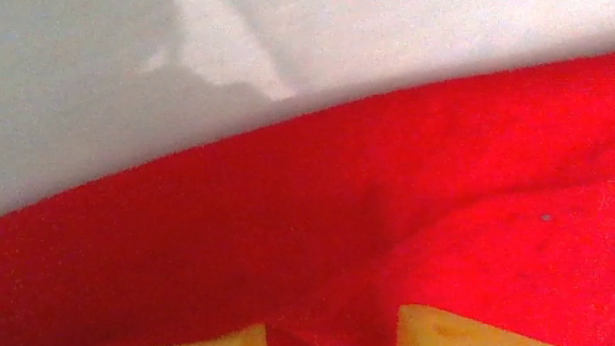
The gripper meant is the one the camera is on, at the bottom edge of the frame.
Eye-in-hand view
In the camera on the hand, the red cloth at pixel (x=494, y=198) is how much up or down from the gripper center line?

0.017 m up

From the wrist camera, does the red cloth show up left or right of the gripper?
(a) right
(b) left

(a)

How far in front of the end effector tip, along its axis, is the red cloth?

0.020 m

